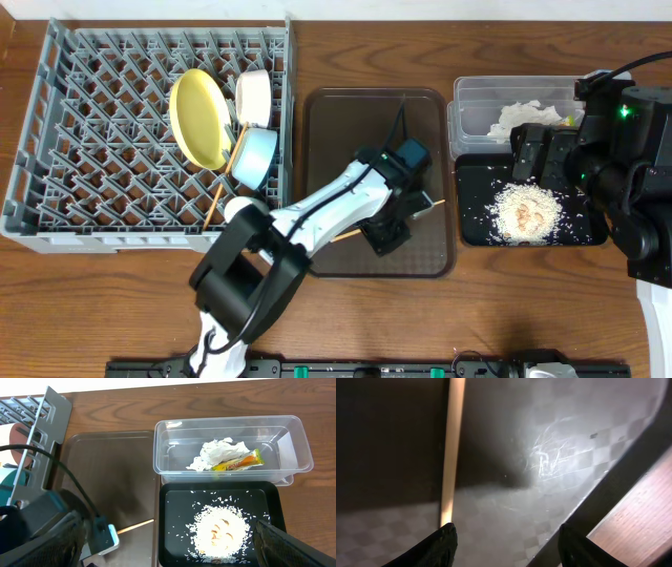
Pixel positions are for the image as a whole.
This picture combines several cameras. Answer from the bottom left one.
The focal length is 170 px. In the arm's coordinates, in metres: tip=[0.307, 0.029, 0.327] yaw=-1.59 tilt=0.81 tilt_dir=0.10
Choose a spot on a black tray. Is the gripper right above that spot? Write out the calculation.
Black tray: pixel (173, 509)
Going straight down, the gripper lands at: (184, 537)
Offset right in the picture ≈ -0.024 m
Offset up in the picture ≈ 0.067 m
Picture right, in the arm's axes = (cos(yaw), sin(yaw)) = (cos(-1.59), sin(-1.59)) = (-0.019, -1.000)
Picture up, in the arm's axes = (-sin(yaw), cos(yaw)) = (1.000, -0.019)
Move = offset right × picture right + offset up × picture up = -0.024 × (-0.019, -1.000) + 0.067 × (1.000, -0.019) = (0.067, 0.023) m
New position = tip + move = (0.307, 0.029) + (0.067, 0.023) = (0.374, 0.052) m
Distance to move = √(0.067² + 0.023²) = 0.071 m
Lined up (within 0.02 m)? 0.071 ≥ 0.02, so no
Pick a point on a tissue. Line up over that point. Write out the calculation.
Tissue: pixel (220, 451)
Going straight down, the gripper lands at: (184, 537)
Offset right in the picture ≈ 0.101 m
Offset up in the picture ≈ 0.207 m
Picture right, in the arm's axes = (cos(yaw), sin(yaw)) = (cos(-1.59), sin(-1.59)) = (-0.019, -1.000)
Picture up, in the arm's axes = (-sin(yaw), cos(yaw)) = (1.000, -0.019)
Move = offset right × picture right + offset up × picture up = 0.101 × (-0.019, -1.000) + 0.207 × (1.000, -0.019) = (0.205, -0.105) m
New position = tip + move = (0.307, 0.029) + (0.205, -0.105) = (0.512, -0.076) m
Distance to move = √(0.205² + (-0.105)²) = 0.230 m
Lined up to begin with (within 0.02 m)? 0.230 ≥ 0.02, so no
